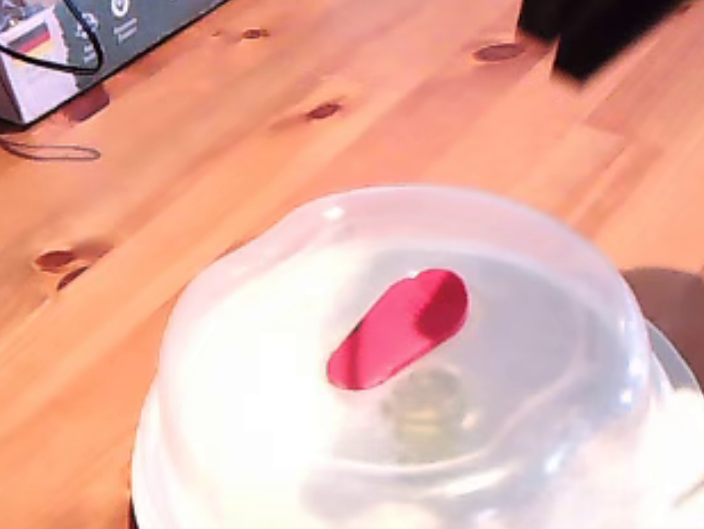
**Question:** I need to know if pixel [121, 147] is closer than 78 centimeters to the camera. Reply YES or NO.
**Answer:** YES

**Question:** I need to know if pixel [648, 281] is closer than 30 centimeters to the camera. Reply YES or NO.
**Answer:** NO

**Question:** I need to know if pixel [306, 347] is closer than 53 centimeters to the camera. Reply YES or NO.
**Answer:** YES

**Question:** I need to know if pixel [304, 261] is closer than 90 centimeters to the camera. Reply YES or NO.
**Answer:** YES

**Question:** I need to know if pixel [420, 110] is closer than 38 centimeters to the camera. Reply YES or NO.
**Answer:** NO

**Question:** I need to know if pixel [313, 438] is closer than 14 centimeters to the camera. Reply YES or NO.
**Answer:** NO

